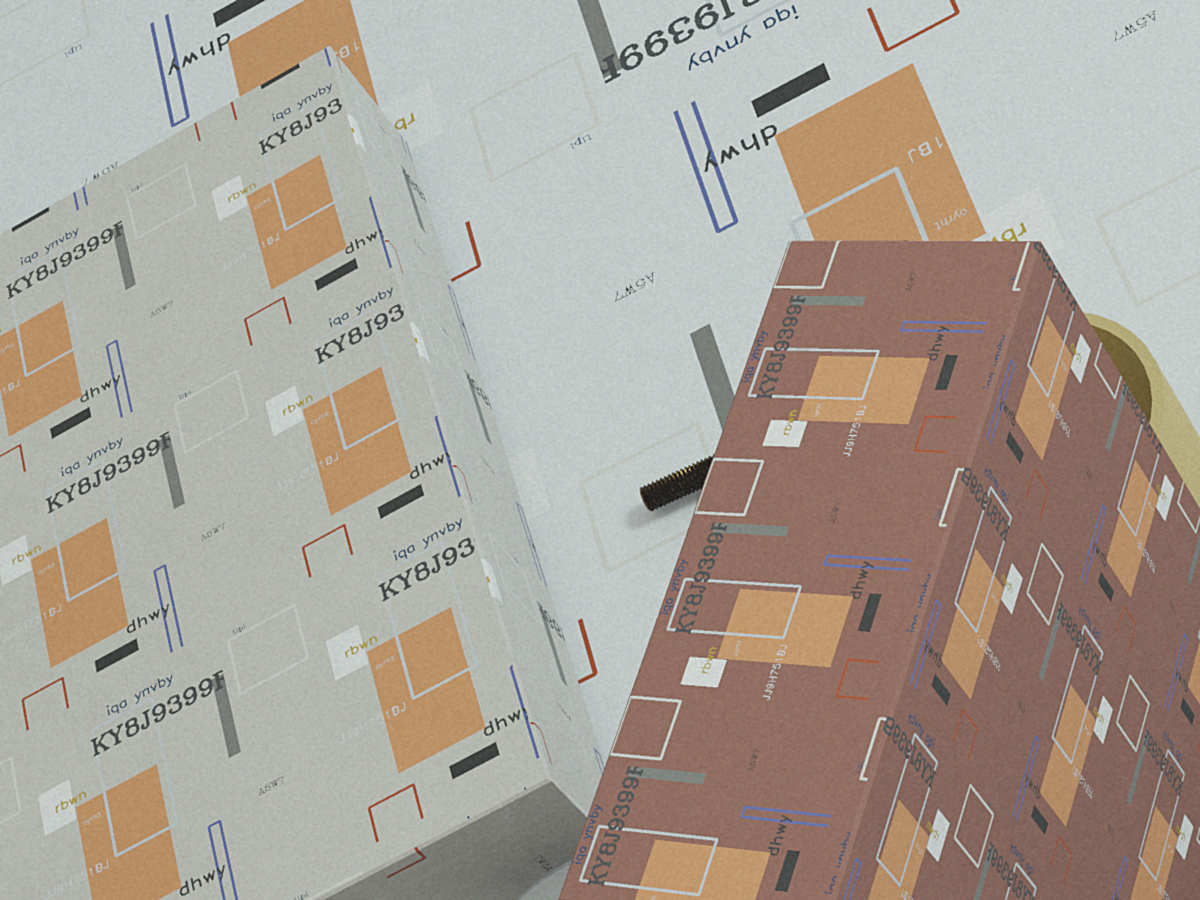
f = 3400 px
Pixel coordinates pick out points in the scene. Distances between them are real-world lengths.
(1) how far between point x=463, y=588 and point x=357, y=803
Solution: 2.6 in
(2) How far off is point x=439, y=705 from whoever took this picture?
Solution: 34.9 in
(3) how far away is point x=960, y=293 from the camera in this shot
Solution: 26.0 in
(4) What depth does the camera see point x=92, y=45 at?
Solution: 47.0 in
(5) Compute the depth of point x=357, y=803 in camera coordinates.
Solution: 34.6 in
